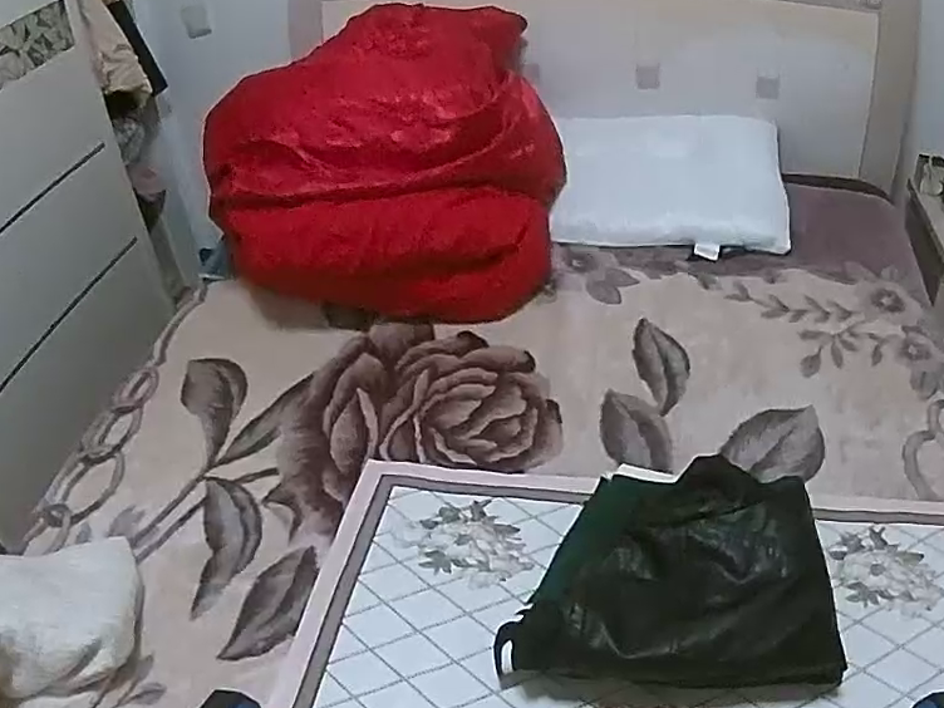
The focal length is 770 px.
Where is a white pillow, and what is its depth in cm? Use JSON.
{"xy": [667, 198], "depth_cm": 139.4}
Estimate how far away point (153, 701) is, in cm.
77.7
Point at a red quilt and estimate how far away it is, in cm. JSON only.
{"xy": [384, 167], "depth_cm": 110.7}
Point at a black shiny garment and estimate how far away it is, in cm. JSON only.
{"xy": [691, 591], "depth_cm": 74.9}
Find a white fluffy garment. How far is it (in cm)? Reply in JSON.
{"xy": [25, 625], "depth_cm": 70.4}
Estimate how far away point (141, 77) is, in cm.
154.3
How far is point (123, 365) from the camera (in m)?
1.802
